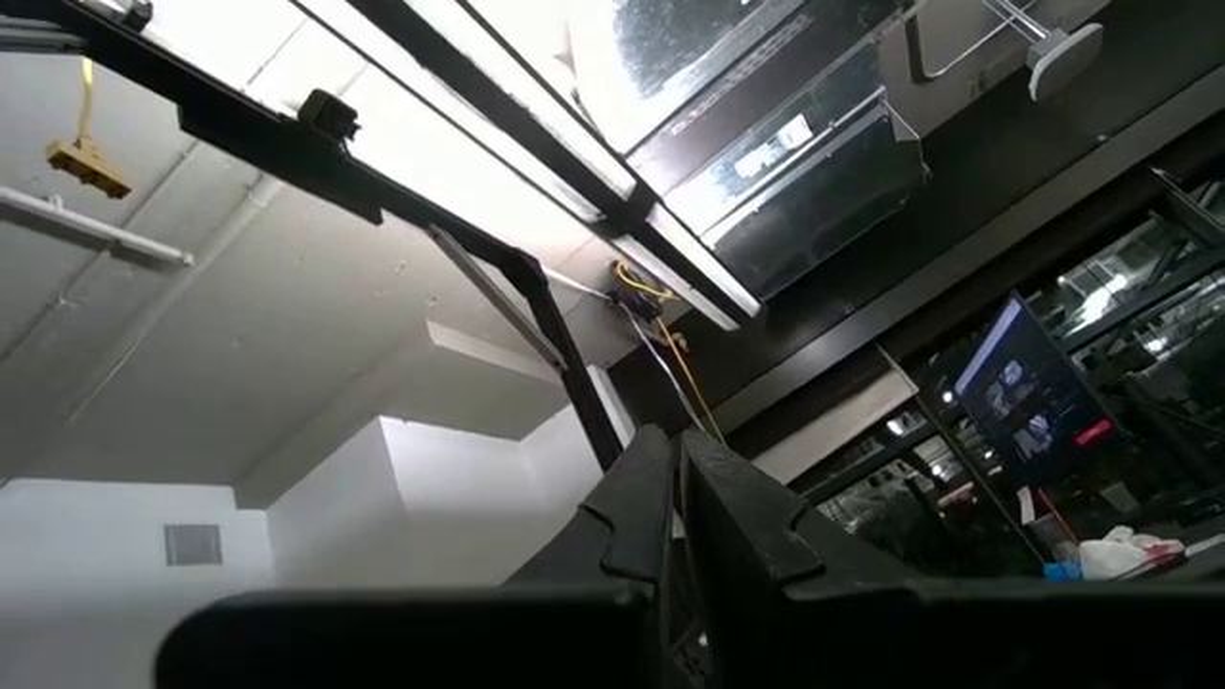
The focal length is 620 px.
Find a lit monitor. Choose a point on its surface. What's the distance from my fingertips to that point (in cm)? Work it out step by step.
Where the fingertips would meet: at (686, 452), depth ≈ 10.9 cm
Lit monitor: at (1023, 391), depth ≈ 129.8 cm
Forward = object depth − fingertip depth = 129.8 − 10.9 = 118.9 cm
Right of the fingertips ≈ 82.5 cm
Down from the fingertips ≈ 7.7 cm
Distance = √(forward² + right² + down²) = √(118.9² + 82.5² + 7.7²) = 144.9 cm
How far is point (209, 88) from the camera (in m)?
0.622
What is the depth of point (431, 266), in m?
2.941
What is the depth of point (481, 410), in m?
3.841
